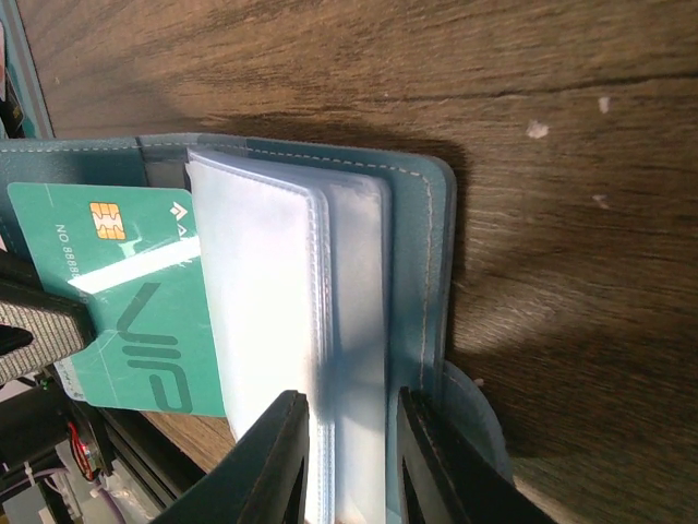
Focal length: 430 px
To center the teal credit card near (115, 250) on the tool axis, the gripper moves 70 mm left and 22 mm up.
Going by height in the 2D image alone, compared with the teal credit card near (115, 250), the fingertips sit lower.
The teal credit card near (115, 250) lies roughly 84 mm from the fingertips.
